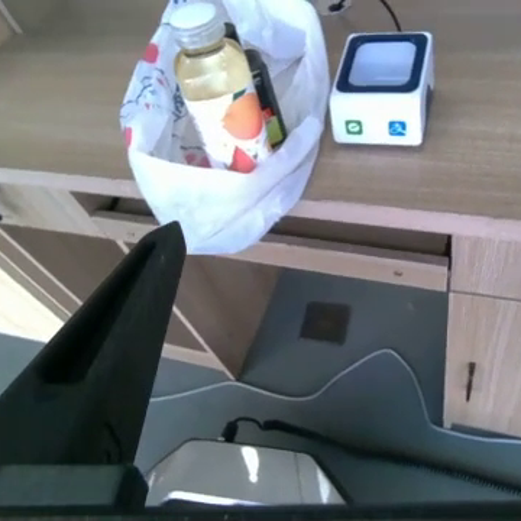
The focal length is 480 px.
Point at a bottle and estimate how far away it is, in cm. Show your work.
Pixel: (210, 62)
Endpoints: (183, 100), (251, 77)
Size in the image = √((251 - 183)² + (100 - 77)²) = 72 px
True size ≈ 5.9 cm
Depth = focal length × true size / size in the image = 480 × 5.9 / 72 = 39.3 cm
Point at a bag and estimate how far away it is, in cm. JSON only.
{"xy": [226, 204], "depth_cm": 43.9}
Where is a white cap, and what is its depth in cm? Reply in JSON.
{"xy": [197, 26], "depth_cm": 35.5}
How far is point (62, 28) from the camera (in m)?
0.85
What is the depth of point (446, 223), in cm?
44.4
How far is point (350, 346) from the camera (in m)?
1.15
